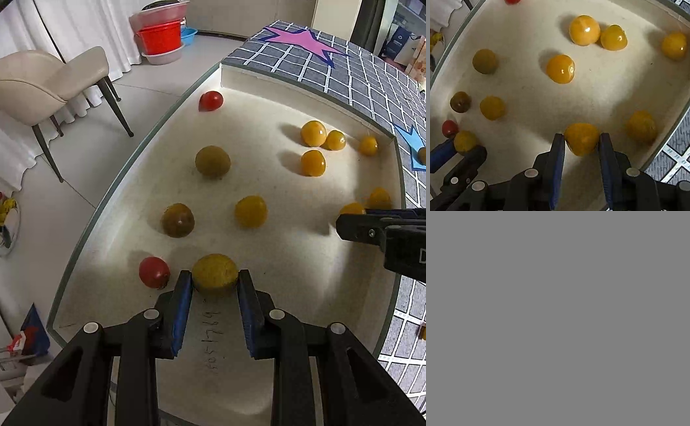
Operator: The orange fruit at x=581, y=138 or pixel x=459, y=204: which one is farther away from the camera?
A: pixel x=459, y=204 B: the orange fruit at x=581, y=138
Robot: B
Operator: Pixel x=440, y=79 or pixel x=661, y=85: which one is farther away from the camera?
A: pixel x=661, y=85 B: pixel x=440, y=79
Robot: B
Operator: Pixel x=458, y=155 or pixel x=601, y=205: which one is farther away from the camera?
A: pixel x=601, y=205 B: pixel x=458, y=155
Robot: B
